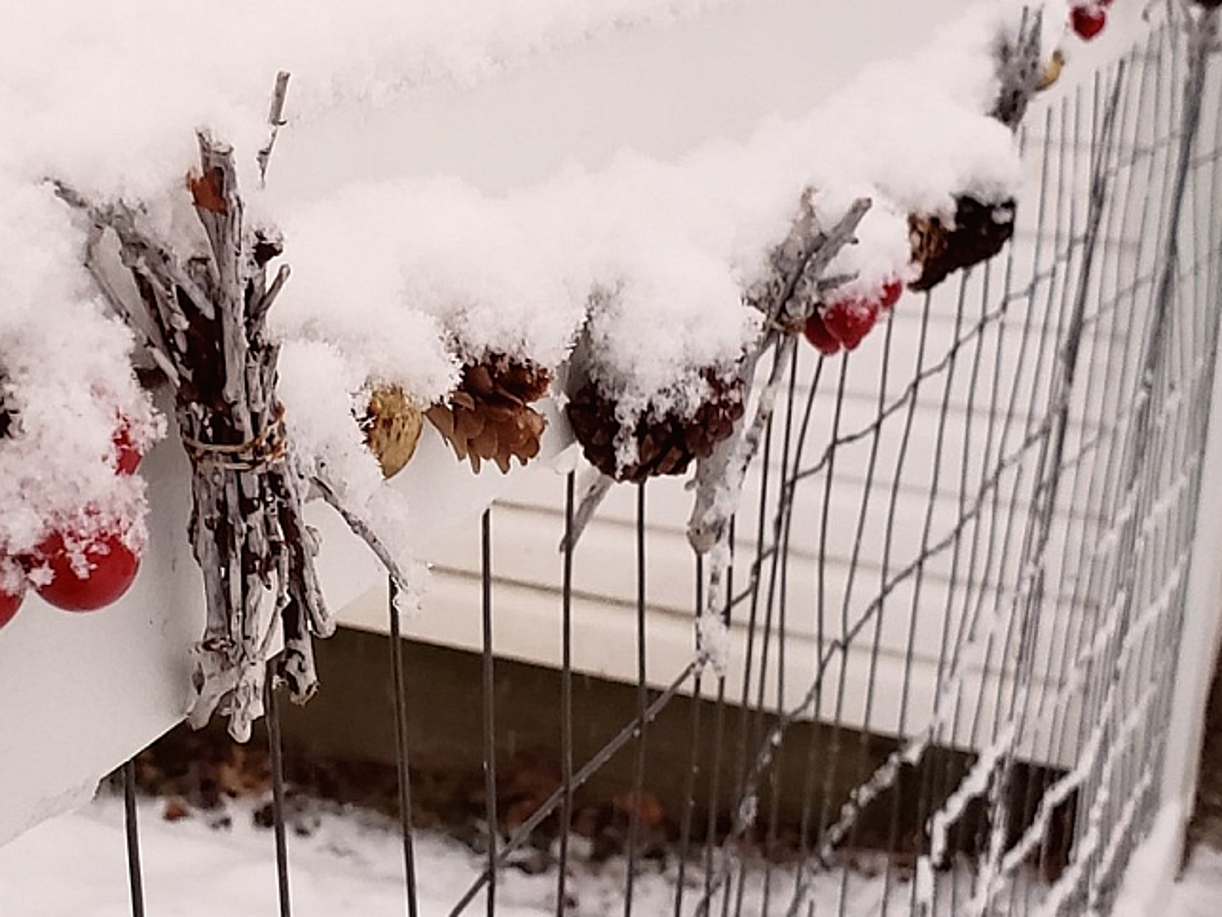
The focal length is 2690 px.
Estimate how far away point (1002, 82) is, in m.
0.96
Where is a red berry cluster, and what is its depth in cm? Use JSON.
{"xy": [42, 568], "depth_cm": 50.8}
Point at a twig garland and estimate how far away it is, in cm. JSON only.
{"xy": [232, 441], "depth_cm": 54.1}
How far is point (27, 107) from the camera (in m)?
0.52
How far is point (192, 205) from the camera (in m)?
0.53
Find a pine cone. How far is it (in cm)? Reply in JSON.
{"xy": [653, 428], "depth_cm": 72.0}
